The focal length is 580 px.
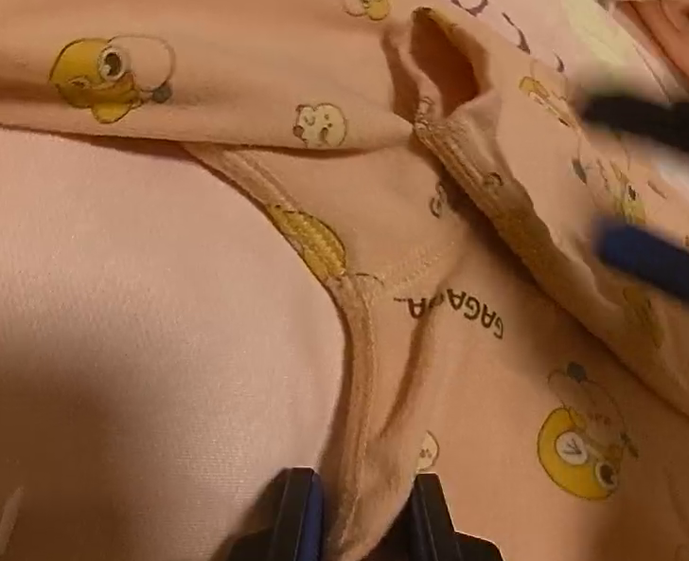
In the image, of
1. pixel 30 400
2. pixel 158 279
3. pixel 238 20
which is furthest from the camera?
pixel 238 20

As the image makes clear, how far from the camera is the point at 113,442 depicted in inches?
3.56

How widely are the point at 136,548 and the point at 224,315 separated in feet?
0.156

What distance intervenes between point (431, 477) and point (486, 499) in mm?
23

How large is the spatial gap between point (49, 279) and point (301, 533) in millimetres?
63

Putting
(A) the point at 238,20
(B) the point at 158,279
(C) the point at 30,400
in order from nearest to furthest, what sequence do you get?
(C) the point at 30,400 < (B) the point at 158,279 < (A) the point at 238,20

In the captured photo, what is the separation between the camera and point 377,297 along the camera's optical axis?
0.129 meters

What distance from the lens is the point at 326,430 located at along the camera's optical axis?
114mm

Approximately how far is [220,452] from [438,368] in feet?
0.169

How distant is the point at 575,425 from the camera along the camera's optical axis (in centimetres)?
14.9

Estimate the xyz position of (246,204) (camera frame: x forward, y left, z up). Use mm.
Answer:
(128, 22, 17)

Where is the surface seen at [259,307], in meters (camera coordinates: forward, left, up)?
(0.118, 0.017, -0.005)

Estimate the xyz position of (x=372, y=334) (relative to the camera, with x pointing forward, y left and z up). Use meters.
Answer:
(0.125, -0.006, -0.011)

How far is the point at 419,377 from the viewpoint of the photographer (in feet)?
0.402

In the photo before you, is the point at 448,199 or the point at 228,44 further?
the point at 448,199

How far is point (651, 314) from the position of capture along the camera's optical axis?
18.1 centimetres

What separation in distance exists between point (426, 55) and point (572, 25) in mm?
195

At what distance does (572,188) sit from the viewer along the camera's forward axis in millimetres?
196

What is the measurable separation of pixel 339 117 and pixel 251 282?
43 millimetres

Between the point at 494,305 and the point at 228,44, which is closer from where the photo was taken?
the point at 228,44

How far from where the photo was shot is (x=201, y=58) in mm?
113

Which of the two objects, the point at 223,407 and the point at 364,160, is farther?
the point at 364,160

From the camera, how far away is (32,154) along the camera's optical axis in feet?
0.343
